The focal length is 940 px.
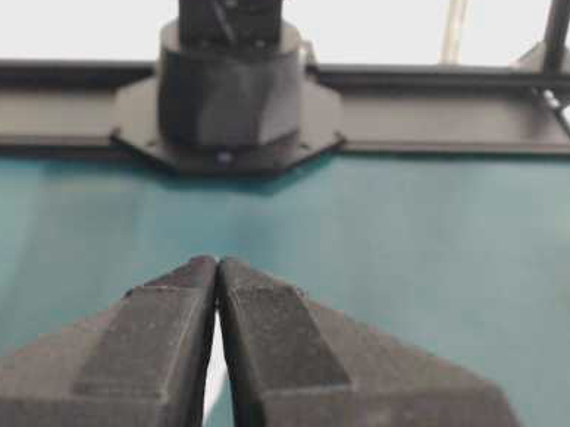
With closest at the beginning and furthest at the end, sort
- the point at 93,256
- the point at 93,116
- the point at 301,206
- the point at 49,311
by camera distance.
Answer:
the point at 49,311 → the point at 93,256 → the point at 301,206 → the point at 93,116

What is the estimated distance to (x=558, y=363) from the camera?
21.15 inches

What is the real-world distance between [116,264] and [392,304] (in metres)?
0.180

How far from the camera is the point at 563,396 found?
510 mm

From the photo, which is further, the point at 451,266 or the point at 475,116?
the point at 475,116

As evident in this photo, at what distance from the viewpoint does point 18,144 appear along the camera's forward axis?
74.6 centimetres

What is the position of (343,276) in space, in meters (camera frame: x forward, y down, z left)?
(0.606, 0.041, -0.037)

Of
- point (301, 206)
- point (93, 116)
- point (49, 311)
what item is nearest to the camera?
point (49, 311)

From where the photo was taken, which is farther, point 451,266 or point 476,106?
point 476,106

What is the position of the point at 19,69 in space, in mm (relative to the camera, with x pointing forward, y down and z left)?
(883, -138, 253)

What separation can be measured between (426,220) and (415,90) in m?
0.264

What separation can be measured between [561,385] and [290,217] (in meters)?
0.233

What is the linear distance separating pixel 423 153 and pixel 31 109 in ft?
1.137

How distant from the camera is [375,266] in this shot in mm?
619

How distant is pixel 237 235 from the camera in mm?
648

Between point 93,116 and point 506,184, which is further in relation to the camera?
point 93,116

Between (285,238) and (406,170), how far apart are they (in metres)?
0.150

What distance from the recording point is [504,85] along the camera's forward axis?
0.929 m

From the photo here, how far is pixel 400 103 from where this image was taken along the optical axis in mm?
882

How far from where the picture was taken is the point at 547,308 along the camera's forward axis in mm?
586

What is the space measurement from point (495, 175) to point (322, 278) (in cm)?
21.7

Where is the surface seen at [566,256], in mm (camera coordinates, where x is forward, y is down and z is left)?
(643, 29, -190)

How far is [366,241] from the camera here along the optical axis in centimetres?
64.9
